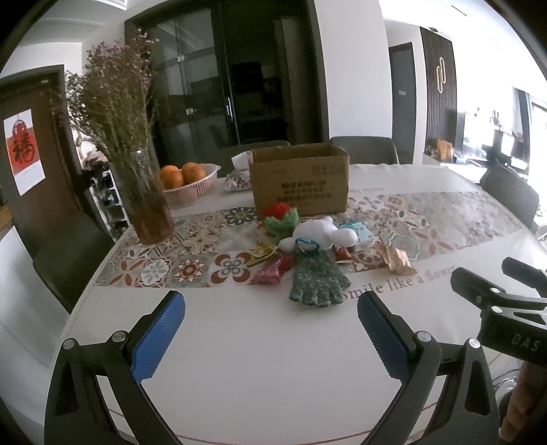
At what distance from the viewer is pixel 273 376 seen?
8.99 inches

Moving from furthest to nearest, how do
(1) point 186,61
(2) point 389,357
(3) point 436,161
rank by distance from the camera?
(3) point 436,161 → (1) point 186,61 → (2) point 389,357

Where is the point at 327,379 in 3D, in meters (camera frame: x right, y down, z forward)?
(0.072, 0.187, 0.214)

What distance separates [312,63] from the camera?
1282mm

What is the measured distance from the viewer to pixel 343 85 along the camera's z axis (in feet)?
4.126

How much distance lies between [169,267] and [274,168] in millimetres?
319

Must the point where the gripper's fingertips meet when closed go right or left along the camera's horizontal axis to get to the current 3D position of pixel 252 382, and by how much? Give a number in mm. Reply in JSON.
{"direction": "left", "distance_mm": 24}

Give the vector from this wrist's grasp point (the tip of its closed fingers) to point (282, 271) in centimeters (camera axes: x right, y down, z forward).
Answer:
(2.0, 3.3, 23.8)

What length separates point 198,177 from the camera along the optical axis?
634mm

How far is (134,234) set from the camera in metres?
0.561

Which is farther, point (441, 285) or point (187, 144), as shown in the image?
point (187, 144)

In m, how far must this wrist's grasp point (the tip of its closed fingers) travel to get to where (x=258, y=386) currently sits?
0.184

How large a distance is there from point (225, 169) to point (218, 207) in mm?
298

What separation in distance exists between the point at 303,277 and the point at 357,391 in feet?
0.644

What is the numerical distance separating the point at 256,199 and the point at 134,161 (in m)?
0.311

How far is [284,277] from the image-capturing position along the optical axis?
1.217ft

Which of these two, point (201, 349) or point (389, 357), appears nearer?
point (389, 357)

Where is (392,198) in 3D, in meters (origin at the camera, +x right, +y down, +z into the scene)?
(0.372, -0.104, 0.562)

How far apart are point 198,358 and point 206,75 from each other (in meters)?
1.810

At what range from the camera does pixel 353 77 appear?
1211 millimetres

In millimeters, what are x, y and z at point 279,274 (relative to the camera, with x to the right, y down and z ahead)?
(14, 72, 355)

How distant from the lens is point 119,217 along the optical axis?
1.631m

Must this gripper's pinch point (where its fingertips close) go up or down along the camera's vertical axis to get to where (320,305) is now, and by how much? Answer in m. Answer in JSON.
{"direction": "down", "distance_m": 0.072}

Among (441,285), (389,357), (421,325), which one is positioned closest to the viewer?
(389,357)

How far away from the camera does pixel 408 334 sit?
0.065 m

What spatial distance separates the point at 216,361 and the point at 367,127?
1.813 meters
